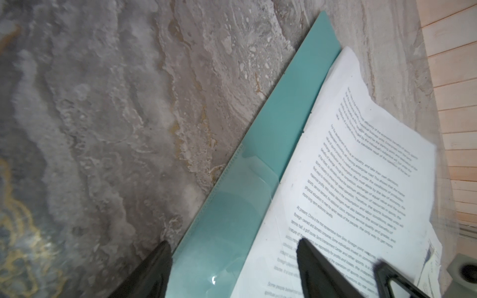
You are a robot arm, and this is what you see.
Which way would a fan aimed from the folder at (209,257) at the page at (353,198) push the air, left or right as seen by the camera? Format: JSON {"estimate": "right"}
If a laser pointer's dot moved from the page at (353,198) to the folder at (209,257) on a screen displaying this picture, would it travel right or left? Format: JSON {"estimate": "left"}
